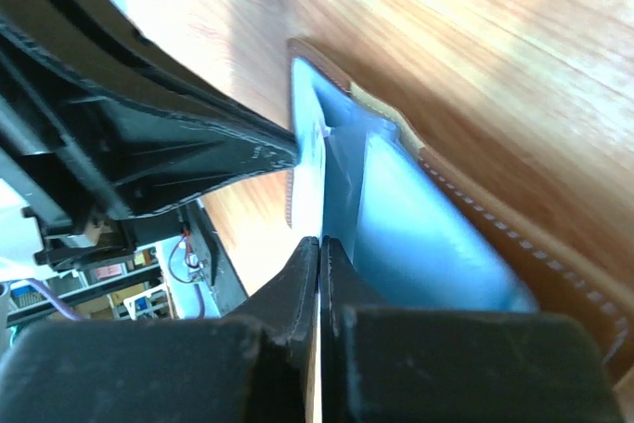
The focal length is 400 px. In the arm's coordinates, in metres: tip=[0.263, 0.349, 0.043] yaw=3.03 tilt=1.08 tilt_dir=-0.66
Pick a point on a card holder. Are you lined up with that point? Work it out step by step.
Card holder: at (578, 292)
Where the gripper would land, going straight down: (369, 225)
Error right in the image ~ 0.082 m
Error up in the image ~ 0.018 m (measured parallel to the ground, though from here the point appears below the landing spot)
Image right, in the arm's axes = (cos(yaw), sin(yaw)) = (cos(3.03), sin(3.03)) = (-0.994, 0.111)
Image up, in the arm's axes = (-sin(yaw), cos(yaw)) = (-0.111, -0.994)
Move = error right * image right + error up * image up = 0.082 * (-0.994, 0.111) + 0.018 * (-0.111, -0.994) = (-0.084, -0.009) m
New position = tip + move = (0.263, 0.349) + (-0.084, -0.009) = (0.179, 0.340) m
Distance to move = sqrt((-0.084)**2 + (-0.009)**2) = 0.084 m
Lined up (within 0.02 m)? 0.084 >= 0.02, so no
